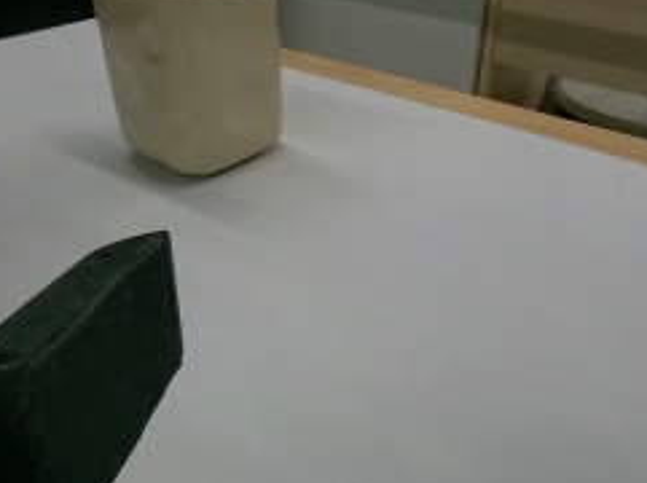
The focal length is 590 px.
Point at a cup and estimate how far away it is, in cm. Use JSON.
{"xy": [183, 12], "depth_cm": 28.8}
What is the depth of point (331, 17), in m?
1.712
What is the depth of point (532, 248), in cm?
30.0
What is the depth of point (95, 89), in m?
0.457
